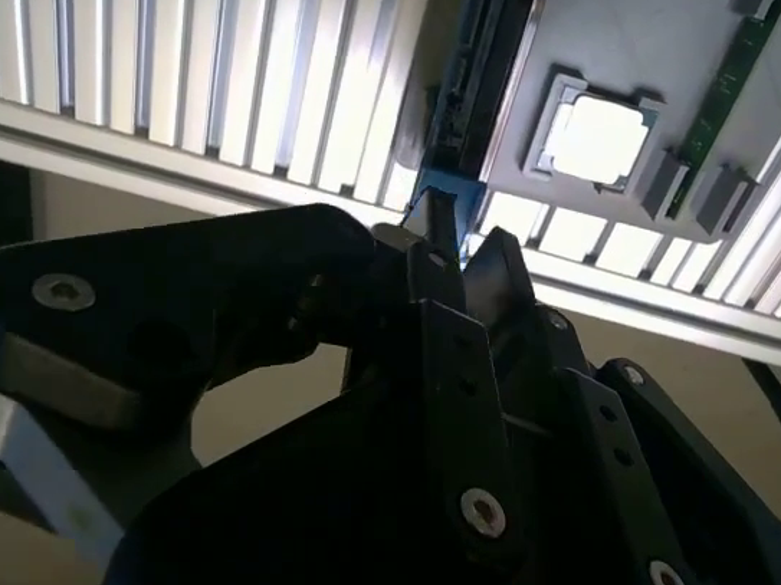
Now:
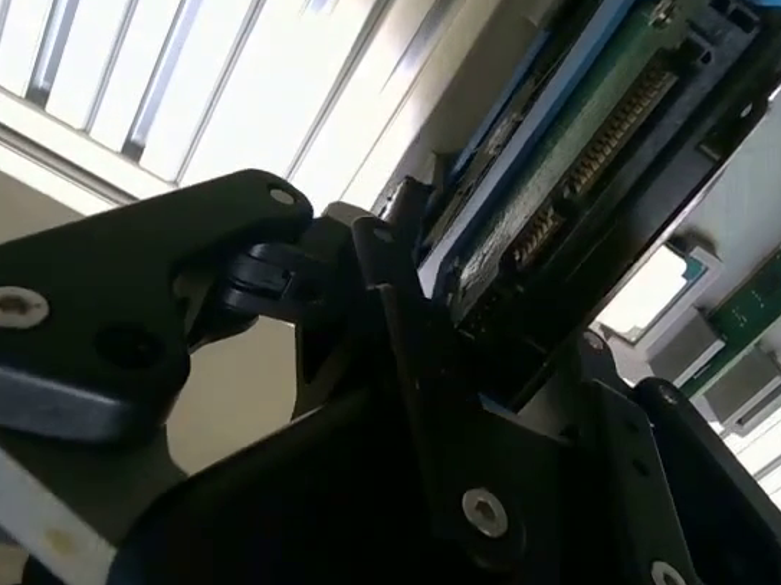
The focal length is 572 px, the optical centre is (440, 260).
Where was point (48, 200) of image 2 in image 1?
[164, 209]
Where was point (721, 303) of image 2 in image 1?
[684, 139]
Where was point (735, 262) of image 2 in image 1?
[679, 101]
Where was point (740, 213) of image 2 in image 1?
[669, 61]
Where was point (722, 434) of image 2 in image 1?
[724, 250]
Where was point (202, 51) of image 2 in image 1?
[241, 64]
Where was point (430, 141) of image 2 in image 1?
[418, 83]
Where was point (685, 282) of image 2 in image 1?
[647, 129]
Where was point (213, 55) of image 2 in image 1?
[250, 64]
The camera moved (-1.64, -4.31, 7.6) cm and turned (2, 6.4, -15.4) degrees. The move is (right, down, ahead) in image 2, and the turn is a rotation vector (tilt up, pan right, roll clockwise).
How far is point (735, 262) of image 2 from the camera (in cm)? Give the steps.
Same point in image 1: (679, 101)
Lens distortion: small
With the camera's turn undone = (679, 101) rotated by (-2, -6.4, 15.4) degrees = (635, 186)
Disparity in x = 635 − 735 = -100 px
Pixels from centre = 635 − 440 = 195 px
Depth = (focal length × move right − pixels from centre × move ahead) / disparity = (572 × (-1.64) − 195 × 7.6) / (-100) = (-938.08 − 1482) / (-100) = -2420.08 / (-100) = 24.2 cm
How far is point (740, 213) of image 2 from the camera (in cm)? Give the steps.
Same point in image 1: (669, 61)
Lens distortion: small
With the camera's turn undone = (669, 61) rotated by (-2, -6.4, 15.4) degrees = (636, 146)
Disparity in x = 636 − 740 = -104 px
Pixels from centre = 636 − 440 = 196 px
Depth = (focal length × move right − pixels from centre × move ahead) / disparity = (572 × (-1.64) − 196 × 7.6) / (-104) = (-938.08 − 1489.6) / (-104) = -2427.68 / (-104) = 23.3 cm
